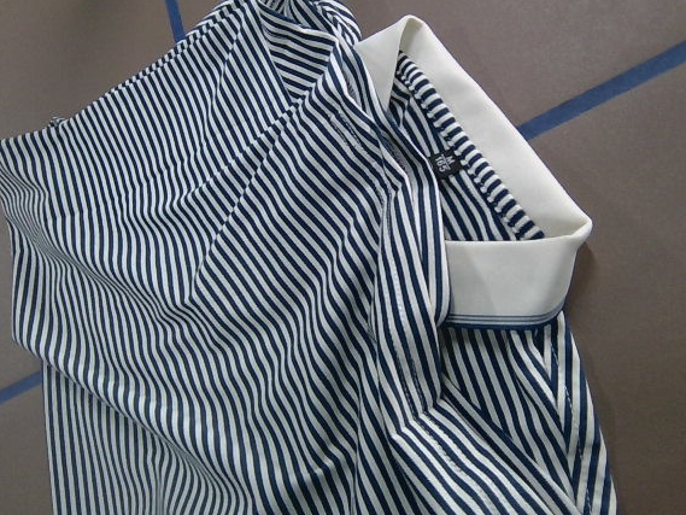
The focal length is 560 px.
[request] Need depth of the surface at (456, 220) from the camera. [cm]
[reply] The camera is 28.6 centimeters from the surface at (456, 220).
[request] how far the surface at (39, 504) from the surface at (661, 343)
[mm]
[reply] approx 369 millimeters
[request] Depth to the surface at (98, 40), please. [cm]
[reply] It's 45.9 centimeters away.
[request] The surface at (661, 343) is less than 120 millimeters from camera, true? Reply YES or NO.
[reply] NO.
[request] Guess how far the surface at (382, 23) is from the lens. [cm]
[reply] Roughly 34.1 centimeters from the viewpoint.
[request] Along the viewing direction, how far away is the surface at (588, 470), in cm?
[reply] Close to 23.2 centimeters.
